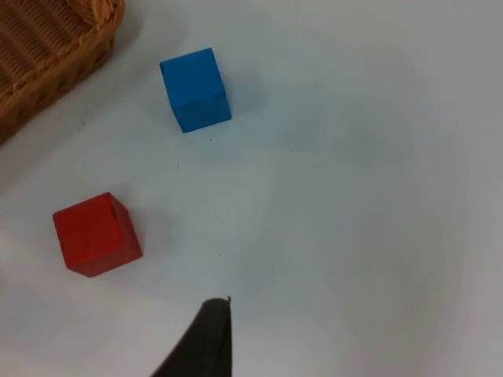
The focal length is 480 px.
To pick up the blue cube at (192,78), how wide is it across?
Answer:
about 1.9 inches
